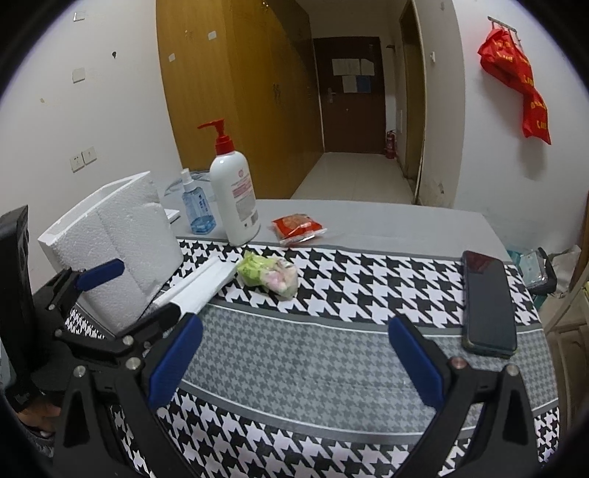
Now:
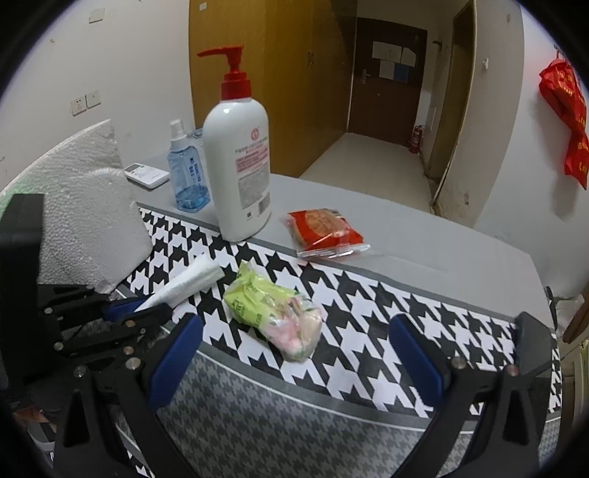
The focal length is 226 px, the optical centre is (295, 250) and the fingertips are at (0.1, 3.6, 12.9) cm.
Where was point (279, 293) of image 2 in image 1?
[269, 261]
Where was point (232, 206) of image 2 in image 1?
[234, 221]
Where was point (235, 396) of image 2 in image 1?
[250, 326]
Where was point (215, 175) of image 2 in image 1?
[221, 202]
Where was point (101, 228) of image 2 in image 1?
[154, 242]
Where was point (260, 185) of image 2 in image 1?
[250, 205]
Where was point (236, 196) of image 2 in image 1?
[236, 214]
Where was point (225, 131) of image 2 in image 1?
[223, 174]
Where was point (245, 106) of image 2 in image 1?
[232, 157]
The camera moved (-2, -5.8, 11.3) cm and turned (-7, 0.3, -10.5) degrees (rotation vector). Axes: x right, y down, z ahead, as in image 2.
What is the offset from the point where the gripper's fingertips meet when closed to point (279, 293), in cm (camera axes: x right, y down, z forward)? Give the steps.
Same point in image 1: (269, 261)
Lens distortion: small
Without the rotation = (269, 261) rotated by (7, -0.3, 10.5) degrees = (269, 228)
Disparity in y = 228 − 293 = -65 px
Pixels from centre = 228 − 250 = -22 px
Depth = (focal length × move down − pixels from centre × move ahead) ÷ disparity = (226 × (-5.8) − (-22) × 11.3) ÷ (-65) = (-1310.8 − (-248.6)) ÷ (-65) = -1062.2 ÷ (-65) = 16.3 cm
Right of the camera = (x − centre x) × depth ÷ focal length = (279 − 295) × 16.3 ÷ 226 = -1.2 cm
Down from the camera = (y − centre y) × depth ÷ focal length = (293 − 250) × 16.3 ÷ 226 = 3.1 cm
Offset = (right, down, depth) − fingertips = (-1.2, 3.1, 16.3) − (0.1, 3.6, 12.9) = (-1.3, -0.5, 3.4) cm
Between the fingers? no
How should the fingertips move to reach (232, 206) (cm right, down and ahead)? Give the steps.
Same point in image 1: (234, 221)
Lens distortion: small
Without the rotation = (234, 221) rotated by (7, -0.3, 10.5) degrees = (240, 181)
Disparity in y = 181 − 206 = -25 px
Pixels from centre = 181 − 250 = -69 px
Depth = (focal length × move down − pixels from centre × move ahead) ÷ disparity = (226 × (-5.8) − (-69) × 11.3) ÷ (-25) = (-1310.8 − (-779.7)) ÷ (-25) = -531.1 ÷ (-25) = 21.2 cm
Right of the camera ≈ -6.1 cm
Down from the camera ≈ -4.3 cm
Offset = (right, down, depth) − fingertips = (-6.1, -4.3, 21.2) − (0.1, 3.6, 12.9) = (-6.2, -7.9, 8.3) cm
Between the fingers? no
